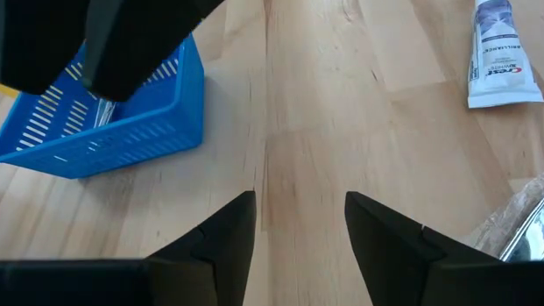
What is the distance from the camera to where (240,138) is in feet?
0.73

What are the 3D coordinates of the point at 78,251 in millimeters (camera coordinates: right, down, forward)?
(-143, 72, 208)

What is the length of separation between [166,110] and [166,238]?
86 mm

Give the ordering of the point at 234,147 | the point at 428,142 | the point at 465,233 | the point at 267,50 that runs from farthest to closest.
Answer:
the point at 267,50 → the point at 234,147 → the point at 428,142 → the point at 465,233

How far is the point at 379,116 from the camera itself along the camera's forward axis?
19.7 cm

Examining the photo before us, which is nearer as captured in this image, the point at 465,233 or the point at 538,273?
the point at 538,273

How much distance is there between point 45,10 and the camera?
81 millimetres

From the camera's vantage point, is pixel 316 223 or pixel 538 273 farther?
pixel 316 223

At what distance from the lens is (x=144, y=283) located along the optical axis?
0.04 metres

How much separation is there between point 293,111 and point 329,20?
0.359 feet

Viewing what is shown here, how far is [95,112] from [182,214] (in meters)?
0.16

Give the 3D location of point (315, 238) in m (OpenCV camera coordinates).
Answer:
(0.026, 0.050, 0.166)

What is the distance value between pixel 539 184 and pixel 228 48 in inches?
10.34

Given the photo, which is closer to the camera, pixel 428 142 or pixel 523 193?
pixel 523 193

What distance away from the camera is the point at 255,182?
0.646ft

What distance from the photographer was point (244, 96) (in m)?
0.24

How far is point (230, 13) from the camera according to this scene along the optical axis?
1.048ft

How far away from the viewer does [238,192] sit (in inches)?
7.74

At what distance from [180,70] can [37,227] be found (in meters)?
0.18

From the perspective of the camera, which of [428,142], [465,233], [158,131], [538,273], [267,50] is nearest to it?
[538,273]

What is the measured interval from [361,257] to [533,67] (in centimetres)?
19.5

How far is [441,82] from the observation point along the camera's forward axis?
0.20m

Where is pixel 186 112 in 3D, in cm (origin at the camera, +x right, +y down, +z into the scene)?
(-5.7, -2.7, 19.0)
